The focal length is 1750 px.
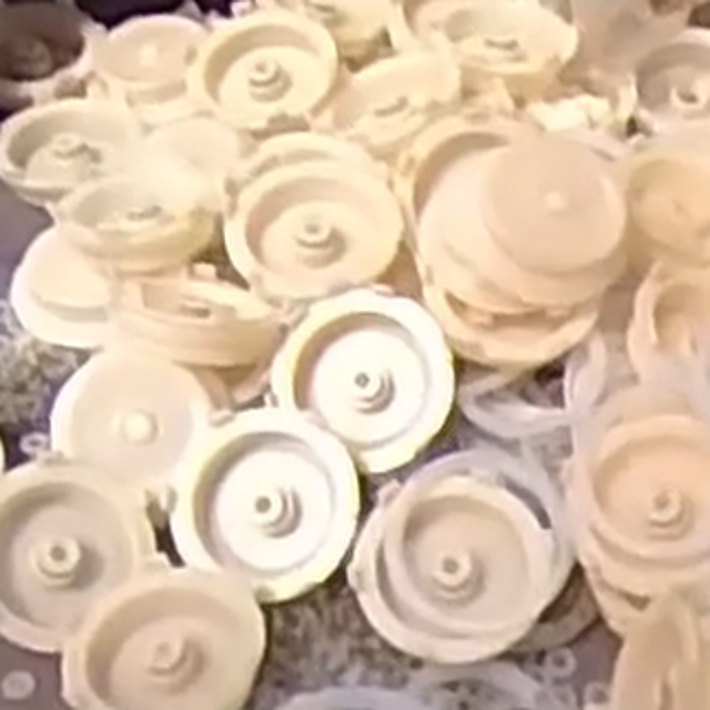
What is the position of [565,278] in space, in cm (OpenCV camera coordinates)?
(6.2, -2.2, 51.4)

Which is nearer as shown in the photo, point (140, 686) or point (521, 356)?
point (140, 686)

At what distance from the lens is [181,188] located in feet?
1.879

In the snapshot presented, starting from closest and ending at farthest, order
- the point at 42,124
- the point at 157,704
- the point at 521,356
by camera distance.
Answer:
1. the point at 157,704
2. the point at 521,356
3. the point at 42,124

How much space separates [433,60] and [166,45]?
0.105 metres

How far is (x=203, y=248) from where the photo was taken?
55.7 centimetres

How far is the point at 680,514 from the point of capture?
1.603 feet

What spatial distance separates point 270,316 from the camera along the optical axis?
0.534 m

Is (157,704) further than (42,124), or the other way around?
(42,124)

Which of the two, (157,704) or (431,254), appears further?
(431,254)

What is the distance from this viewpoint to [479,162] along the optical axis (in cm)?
53.4

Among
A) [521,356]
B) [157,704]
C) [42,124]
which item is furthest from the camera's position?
[42,124]

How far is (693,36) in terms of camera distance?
2.124 ft

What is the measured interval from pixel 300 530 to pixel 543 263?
10.5 centimetres

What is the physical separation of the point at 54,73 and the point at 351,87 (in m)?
0.116

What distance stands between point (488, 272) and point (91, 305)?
12.9 centimetres

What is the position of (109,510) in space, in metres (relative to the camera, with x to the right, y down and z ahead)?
(-0.071, 0.045, 0.510)

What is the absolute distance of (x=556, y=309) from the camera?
519mm

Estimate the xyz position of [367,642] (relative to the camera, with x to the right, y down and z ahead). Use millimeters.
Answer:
(3, 79, 485)

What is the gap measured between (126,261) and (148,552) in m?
0.098

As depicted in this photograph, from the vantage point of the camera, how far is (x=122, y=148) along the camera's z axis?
2.038 feet

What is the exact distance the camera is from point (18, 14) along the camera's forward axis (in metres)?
0.675
